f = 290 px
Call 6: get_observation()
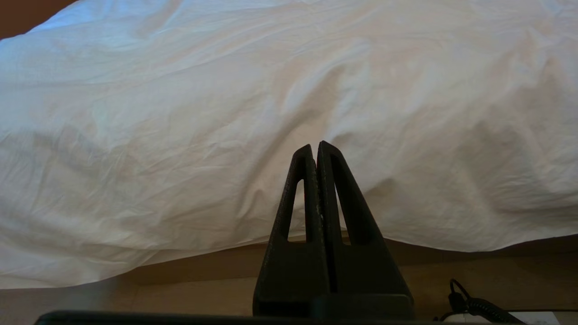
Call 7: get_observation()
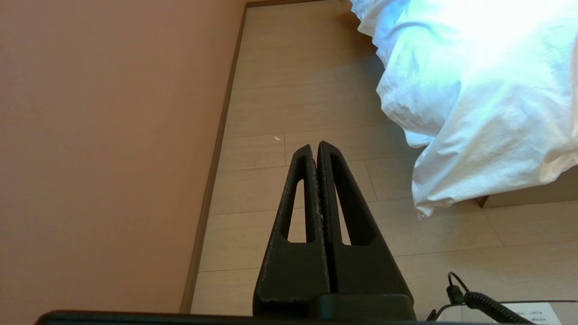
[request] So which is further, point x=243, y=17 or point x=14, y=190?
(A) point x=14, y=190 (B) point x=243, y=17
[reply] B
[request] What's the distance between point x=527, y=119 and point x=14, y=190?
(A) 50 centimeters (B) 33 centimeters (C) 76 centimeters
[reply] C
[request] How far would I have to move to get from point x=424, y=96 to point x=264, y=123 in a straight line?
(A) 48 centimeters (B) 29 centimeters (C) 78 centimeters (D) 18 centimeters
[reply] C
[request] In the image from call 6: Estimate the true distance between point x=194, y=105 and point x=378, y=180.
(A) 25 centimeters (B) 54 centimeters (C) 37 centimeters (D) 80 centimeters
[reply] A
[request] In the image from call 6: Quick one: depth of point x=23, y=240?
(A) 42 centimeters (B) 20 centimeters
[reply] A
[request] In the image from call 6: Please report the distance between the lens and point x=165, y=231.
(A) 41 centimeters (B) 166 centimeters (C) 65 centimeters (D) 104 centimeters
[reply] A
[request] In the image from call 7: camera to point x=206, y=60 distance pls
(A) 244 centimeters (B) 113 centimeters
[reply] B
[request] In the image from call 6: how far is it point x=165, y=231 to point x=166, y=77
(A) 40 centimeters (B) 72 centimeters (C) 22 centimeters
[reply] C
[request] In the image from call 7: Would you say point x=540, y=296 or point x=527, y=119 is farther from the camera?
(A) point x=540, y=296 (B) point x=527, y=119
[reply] A
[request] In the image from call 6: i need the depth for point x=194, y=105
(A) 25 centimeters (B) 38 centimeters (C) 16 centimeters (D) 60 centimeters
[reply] B
